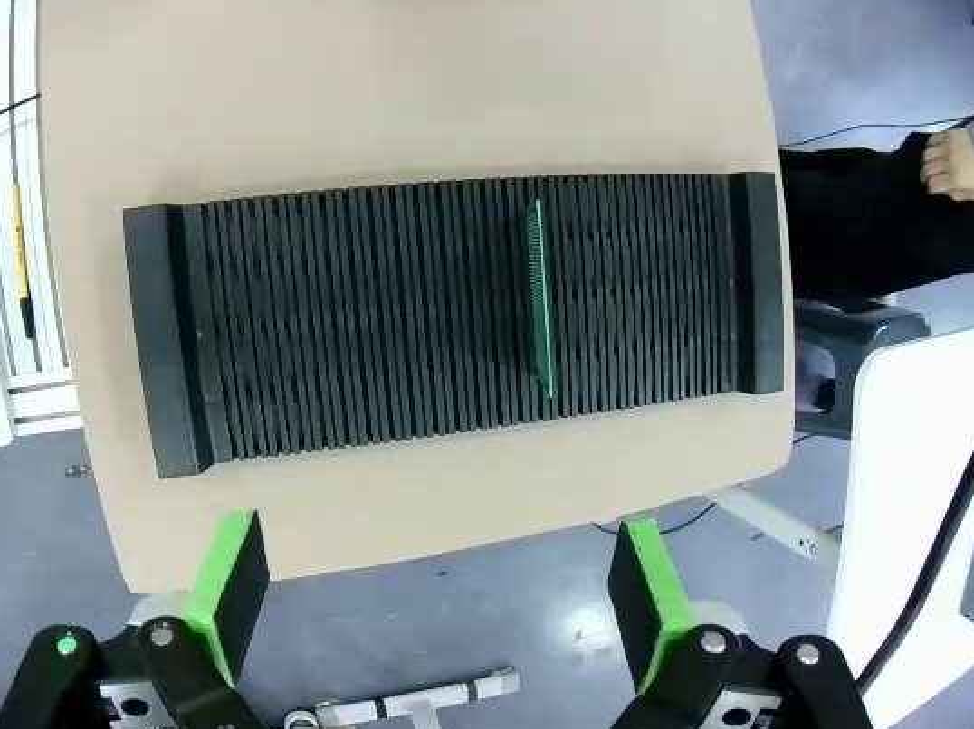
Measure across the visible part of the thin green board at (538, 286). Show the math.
Actual size ≈ 12.7 cm
Edges: (534, 201), (545, 393)
Size in the image = √((545 − 534)² + (393 − 201)²) = 192 px
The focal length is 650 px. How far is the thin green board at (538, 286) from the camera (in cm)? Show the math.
Depth = focal length × actual size / size in the image = 650 × 12.7 / 192 = 43.0 cm
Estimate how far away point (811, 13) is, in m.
1.47
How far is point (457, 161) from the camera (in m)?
0.46
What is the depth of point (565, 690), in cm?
158.2
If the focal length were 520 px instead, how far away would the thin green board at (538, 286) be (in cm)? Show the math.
Depth = focal length × actual size / size in the image = 520 × 12.7 / 192 = 34.4 cm
